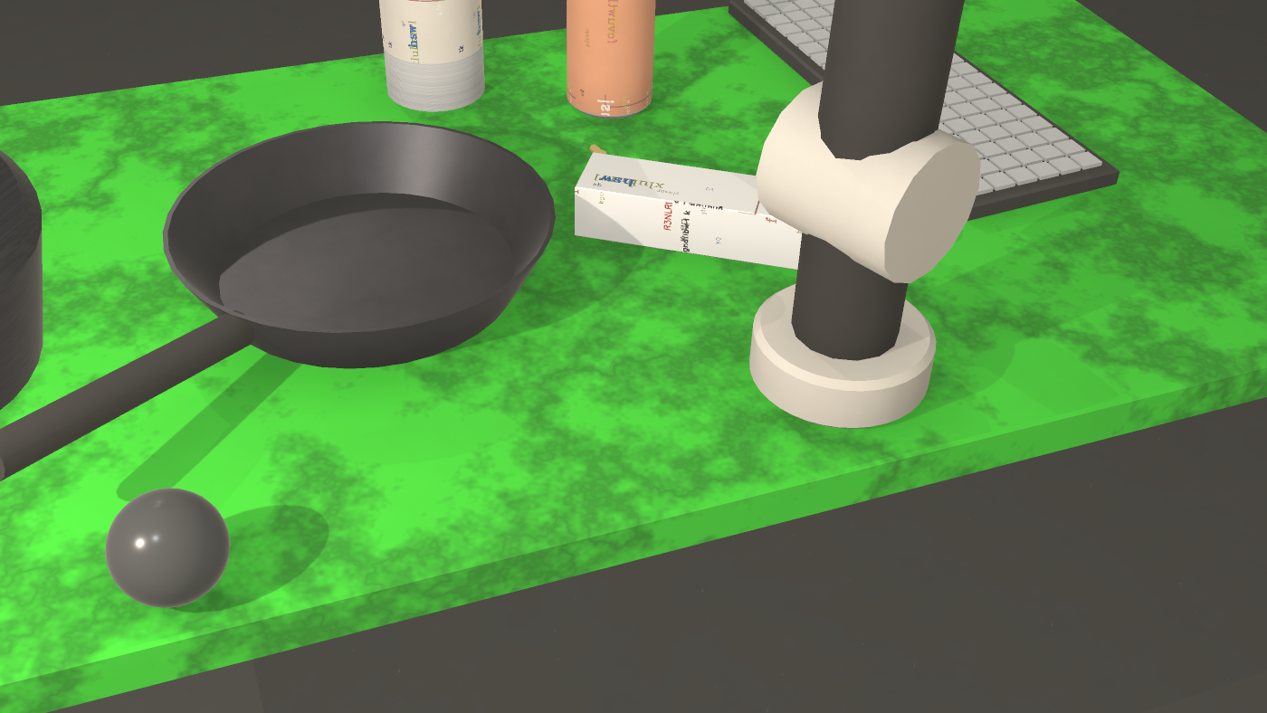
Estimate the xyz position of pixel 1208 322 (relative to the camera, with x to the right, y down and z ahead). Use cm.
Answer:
(36.3, -2.1, 88.2)

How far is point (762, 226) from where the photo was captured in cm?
90.0

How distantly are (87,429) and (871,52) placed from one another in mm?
429

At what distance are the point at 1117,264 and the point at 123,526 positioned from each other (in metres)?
0.64

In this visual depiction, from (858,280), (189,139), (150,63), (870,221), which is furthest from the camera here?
(150,63)

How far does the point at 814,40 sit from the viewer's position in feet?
3.77

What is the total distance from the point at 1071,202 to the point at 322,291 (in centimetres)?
52.3

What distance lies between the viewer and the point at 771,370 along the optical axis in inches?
31.16

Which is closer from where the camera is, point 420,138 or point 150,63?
point 420,138

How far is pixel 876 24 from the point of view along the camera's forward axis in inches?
26.22

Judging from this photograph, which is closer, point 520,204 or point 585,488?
point 585,488

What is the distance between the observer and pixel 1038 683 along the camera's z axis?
55.53 inches

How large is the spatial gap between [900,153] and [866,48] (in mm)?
58

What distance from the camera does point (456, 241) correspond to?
92.3cm

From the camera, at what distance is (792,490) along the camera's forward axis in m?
0.76

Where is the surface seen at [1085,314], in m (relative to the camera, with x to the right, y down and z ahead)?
(0.286, -0.027, 0.885)

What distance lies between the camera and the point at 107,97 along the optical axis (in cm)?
107.1
